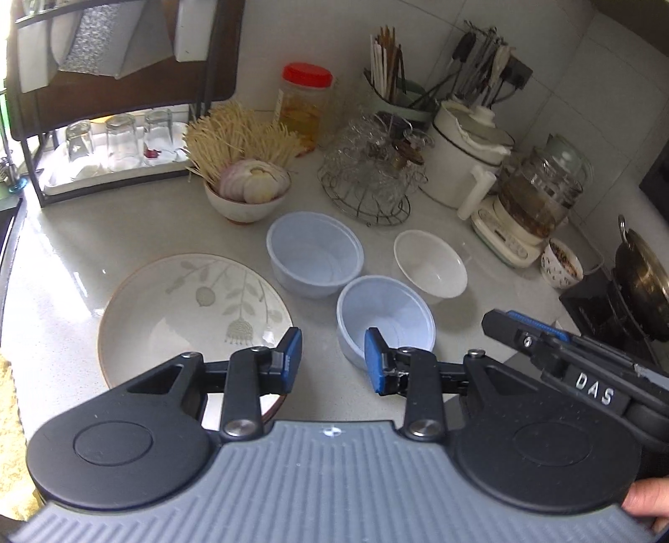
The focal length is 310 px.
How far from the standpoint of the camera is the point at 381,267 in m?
0.449

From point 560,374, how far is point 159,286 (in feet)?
1.094

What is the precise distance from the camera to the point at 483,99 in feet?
2.069

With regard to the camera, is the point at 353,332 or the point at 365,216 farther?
the point at 365,216

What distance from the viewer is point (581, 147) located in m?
0.814

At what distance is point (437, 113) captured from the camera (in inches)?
22.60

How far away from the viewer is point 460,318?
433mm

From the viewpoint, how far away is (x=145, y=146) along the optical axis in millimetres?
414

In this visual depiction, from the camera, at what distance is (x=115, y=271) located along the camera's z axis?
0.308 m

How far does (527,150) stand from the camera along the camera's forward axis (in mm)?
1015

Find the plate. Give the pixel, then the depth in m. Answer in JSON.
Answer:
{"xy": [194, 311], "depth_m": 0.297}

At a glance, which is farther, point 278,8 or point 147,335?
point 278,8

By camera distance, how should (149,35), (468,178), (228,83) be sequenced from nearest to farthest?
(149,35) < (228,83) < (468,178)

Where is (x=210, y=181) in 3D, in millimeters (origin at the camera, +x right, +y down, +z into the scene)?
(-154, -101, 363)

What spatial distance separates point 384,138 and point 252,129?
0.193 metres

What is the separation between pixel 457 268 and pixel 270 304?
281 millimetres

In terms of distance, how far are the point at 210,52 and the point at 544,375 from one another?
1.506 ft

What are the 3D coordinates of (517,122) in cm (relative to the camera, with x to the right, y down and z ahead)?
(66.8, -51.1, 91.8)
